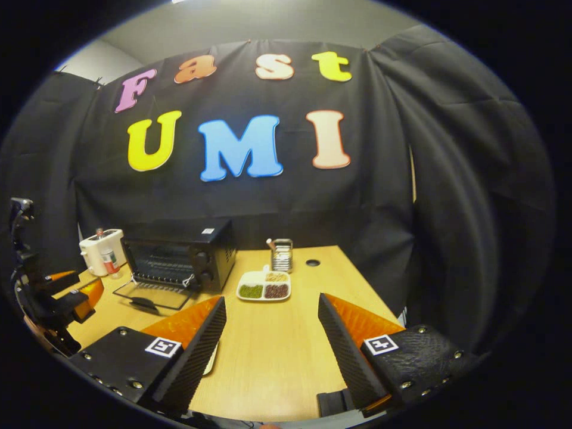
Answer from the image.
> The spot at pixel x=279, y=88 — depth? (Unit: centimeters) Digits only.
66.6
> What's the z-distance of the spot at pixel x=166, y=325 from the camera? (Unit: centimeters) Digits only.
8.1
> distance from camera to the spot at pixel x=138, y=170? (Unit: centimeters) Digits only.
65.9
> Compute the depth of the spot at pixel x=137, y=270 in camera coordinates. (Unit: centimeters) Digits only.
45.2
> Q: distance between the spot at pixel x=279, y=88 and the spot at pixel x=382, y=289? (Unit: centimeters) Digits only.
114.0
